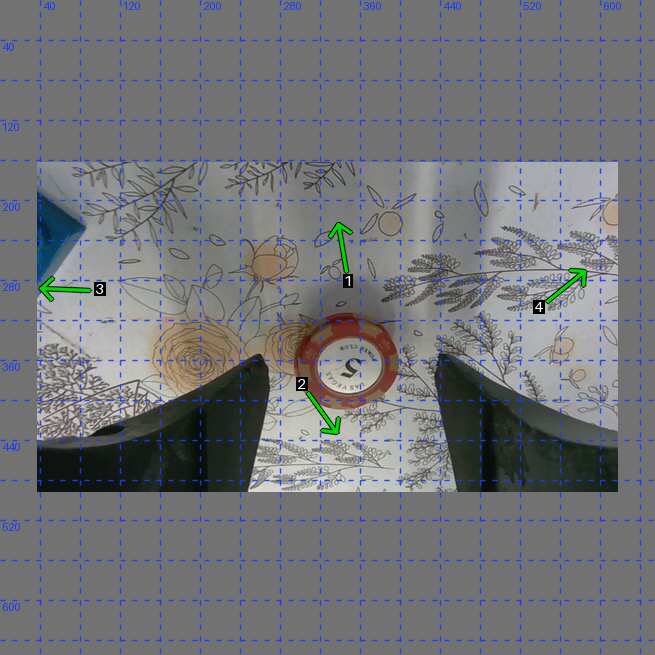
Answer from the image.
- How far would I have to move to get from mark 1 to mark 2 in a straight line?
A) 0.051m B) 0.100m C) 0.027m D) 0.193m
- B) 0.100m
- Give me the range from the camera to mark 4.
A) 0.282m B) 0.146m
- B) 0.146m
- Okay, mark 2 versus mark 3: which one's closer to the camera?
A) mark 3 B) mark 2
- A) mark 3
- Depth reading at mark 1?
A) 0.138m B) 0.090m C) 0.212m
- A) 0.138m
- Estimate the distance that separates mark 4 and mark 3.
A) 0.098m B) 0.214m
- B) 0.214m
